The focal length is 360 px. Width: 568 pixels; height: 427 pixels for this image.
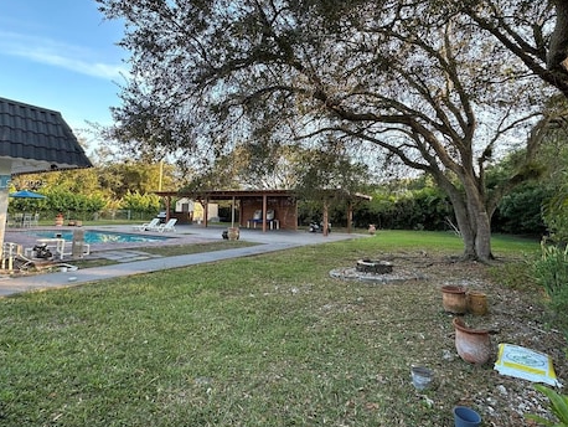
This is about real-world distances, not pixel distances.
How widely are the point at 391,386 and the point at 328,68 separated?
5753 mm

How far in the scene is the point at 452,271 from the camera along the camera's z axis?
369 inches

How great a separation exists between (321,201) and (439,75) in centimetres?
650

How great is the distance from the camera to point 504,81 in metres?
7.97

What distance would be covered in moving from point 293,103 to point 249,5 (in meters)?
2.54

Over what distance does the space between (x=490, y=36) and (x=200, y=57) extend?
6176mm

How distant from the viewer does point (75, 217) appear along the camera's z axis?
26.7 metres

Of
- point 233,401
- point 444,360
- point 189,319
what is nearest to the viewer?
point 233,401

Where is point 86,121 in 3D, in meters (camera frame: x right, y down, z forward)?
(-20.44, -9.64, 36.37)

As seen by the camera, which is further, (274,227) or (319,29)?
(274,227)

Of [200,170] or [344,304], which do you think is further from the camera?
[200,170]

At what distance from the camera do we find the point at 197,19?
592cm

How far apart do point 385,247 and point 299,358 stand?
12.1 m

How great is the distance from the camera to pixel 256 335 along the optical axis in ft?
14.6

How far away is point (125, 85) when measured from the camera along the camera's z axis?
22.8 ft

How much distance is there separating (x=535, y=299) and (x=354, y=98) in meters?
5.72

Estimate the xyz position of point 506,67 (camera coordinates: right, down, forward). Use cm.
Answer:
(533, -350, 828)

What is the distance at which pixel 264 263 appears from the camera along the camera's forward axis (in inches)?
399

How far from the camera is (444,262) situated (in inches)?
424

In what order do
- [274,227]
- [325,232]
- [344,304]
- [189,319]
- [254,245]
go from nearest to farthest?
[189,319], [344,304], [254,245], [325,232], [274,227]

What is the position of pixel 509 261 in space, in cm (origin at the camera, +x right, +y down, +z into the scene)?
(663, 137, 1066)

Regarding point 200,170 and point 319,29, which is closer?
point 319,29

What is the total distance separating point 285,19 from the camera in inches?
226
